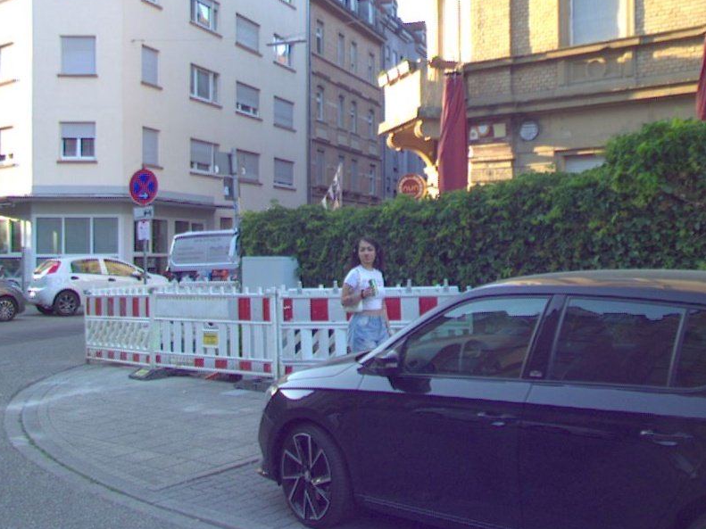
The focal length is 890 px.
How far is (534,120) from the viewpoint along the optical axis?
17.0 metres

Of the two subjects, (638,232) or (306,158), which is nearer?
(638,232)

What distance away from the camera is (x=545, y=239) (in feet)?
29.6

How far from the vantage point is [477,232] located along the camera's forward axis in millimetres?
9532

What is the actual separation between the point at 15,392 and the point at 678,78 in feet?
37.9

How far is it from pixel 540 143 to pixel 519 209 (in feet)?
26.3

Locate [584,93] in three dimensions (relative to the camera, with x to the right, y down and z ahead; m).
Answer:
(4.18, -3.02, 16.10)

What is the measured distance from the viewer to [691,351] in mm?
3645

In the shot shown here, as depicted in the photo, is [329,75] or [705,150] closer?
[705,150]

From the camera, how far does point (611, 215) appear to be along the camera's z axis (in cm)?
852

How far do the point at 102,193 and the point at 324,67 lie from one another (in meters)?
19.9

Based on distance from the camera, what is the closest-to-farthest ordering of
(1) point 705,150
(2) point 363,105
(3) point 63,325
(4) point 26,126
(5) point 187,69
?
(1) point 705,150 < (3) point 63,325 < (4) point 26,126 < (5) point 187,69 < (2) point 363,105

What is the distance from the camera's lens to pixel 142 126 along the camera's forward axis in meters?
30.2

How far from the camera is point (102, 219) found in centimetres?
2913

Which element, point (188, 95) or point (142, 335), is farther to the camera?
point (188, 95)

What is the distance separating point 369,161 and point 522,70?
1413 inches

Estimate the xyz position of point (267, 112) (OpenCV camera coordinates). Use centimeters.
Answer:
(-385, -660, 3966)

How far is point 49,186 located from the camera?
28.9 m

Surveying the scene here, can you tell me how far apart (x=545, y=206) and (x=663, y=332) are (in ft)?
17.0

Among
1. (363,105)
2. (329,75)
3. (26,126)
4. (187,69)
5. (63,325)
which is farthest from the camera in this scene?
(363,105)

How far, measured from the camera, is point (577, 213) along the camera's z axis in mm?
8758

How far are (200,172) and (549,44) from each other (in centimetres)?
2003

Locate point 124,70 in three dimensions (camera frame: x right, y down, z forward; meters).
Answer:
(-7.58, -6.29, 29.26)
